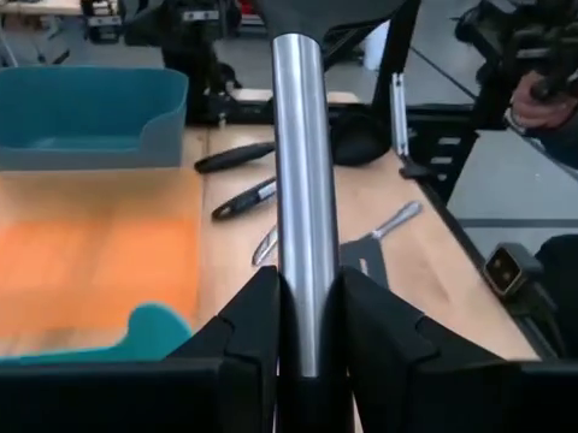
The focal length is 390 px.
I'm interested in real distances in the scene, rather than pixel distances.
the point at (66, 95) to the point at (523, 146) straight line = 124 inches.
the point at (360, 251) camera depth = 18 inches.
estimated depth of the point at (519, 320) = 17 inches.
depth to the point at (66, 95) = 23 inches.
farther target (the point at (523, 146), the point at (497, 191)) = The point at (523, 146).
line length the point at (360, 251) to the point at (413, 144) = 18 inches.
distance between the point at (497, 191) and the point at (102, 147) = 92 inches.
